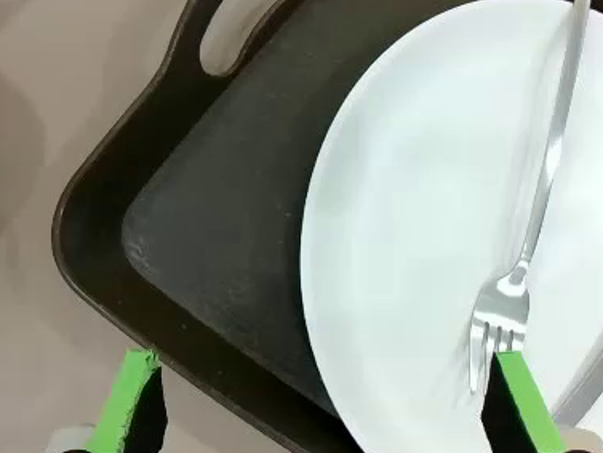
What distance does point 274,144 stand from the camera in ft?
0.818

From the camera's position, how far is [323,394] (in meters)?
0.243

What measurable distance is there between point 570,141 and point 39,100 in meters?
0.247

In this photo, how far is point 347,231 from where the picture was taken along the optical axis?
0.753ft

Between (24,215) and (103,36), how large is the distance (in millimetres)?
87

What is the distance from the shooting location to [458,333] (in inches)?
9.45

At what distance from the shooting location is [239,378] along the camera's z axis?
225mm

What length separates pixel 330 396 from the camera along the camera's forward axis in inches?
8.73

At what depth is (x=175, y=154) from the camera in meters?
0.243

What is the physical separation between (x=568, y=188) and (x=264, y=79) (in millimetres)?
149

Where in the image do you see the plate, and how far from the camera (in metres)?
[407, 210], 0.238 metres

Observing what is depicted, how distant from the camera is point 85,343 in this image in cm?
23.5

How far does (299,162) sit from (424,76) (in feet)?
0.216

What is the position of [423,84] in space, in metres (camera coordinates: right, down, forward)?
(0.052, -0.061, 0.240)

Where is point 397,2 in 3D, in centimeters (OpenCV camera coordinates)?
(4.5, -10.8, 26.2)
